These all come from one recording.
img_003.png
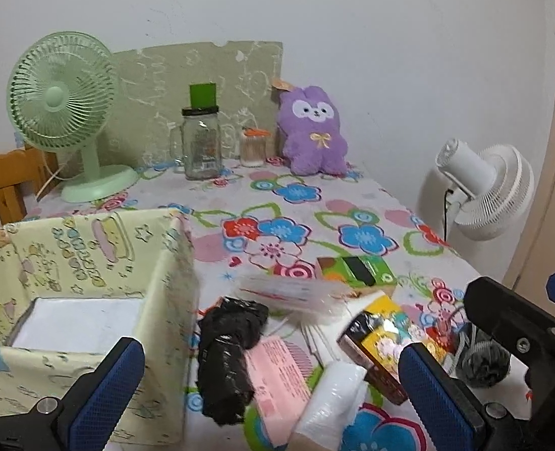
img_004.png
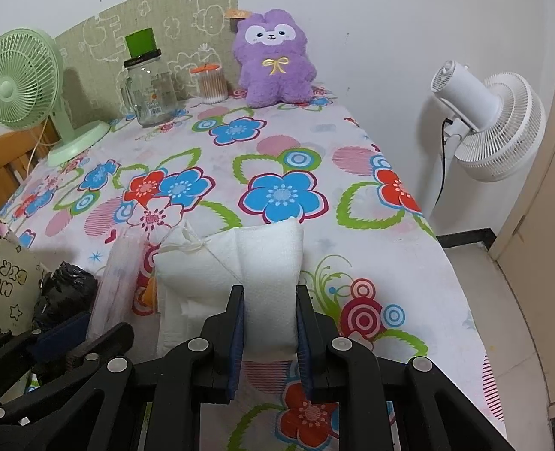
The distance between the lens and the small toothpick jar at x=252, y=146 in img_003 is 25.6 inches.
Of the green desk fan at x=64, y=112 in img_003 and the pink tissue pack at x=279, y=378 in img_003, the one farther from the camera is the green desk fan.
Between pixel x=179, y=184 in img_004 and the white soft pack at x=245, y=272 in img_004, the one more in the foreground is the white soft pack at x=245, y=272 in img_004.
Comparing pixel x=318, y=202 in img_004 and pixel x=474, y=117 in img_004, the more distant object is pixel x=474, y=117 in img_004.
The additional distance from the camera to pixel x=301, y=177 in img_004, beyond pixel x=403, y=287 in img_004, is 3.9 inches.
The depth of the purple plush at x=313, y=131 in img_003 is 24.2 inches.
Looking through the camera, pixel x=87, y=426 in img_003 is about 2.3 inches away.
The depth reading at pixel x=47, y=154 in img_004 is 19.0 inches.
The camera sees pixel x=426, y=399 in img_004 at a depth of 2.0 inches.
